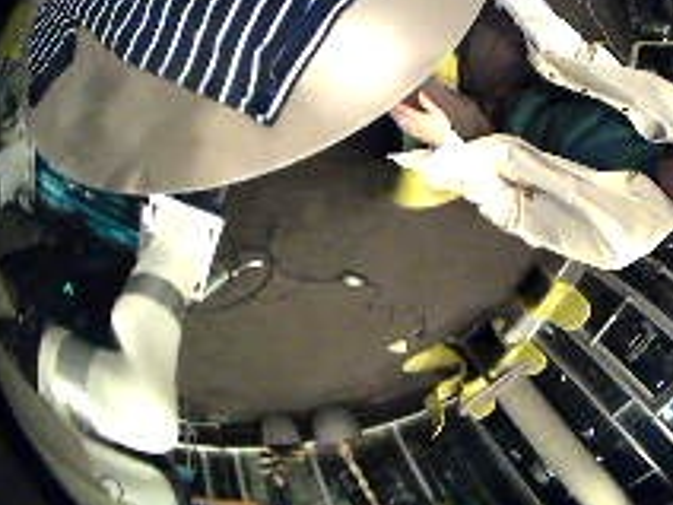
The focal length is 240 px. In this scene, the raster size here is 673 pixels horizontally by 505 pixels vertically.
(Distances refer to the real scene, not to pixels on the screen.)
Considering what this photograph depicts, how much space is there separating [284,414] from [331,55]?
10.442ft

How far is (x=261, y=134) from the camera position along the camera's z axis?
27.4 cm

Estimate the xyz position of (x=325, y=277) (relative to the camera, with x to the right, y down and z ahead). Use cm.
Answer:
(-6.9, 15.2, 145.3)

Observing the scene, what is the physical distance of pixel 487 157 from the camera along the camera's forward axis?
39.6 cm

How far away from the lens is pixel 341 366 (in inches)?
82.91

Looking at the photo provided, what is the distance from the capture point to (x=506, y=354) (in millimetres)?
2201

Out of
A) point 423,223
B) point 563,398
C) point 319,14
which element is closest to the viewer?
point 319,14

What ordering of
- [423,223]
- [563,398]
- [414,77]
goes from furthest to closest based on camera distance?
[563,398] → [423,223] → [414,77]

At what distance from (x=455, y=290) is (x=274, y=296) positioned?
1399 millimetres

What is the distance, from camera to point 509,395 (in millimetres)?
2455

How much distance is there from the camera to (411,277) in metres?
1.613

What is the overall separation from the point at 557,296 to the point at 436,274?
1.481 meters

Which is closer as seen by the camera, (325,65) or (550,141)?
(325,65)

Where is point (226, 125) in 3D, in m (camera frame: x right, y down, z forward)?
(-0.140, -0.145, 0.259)

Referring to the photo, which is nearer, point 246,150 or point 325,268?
point 246,150

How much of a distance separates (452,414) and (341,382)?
97.59 inches

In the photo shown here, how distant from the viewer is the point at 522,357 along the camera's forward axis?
2177 mm

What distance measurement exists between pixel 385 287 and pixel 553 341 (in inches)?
118.60

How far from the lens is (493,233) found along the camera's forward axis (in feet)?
5.101

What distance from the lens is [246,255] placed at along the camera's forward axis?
4.144 ft

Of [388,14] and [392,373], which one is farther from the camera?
[392,373]

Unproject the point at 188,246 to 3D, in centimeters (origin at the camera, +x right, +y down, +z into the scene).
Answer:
(-24.9, -0.3, 38.2)

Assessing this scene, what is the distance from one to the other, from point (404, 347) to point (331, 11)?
2349 millimetres
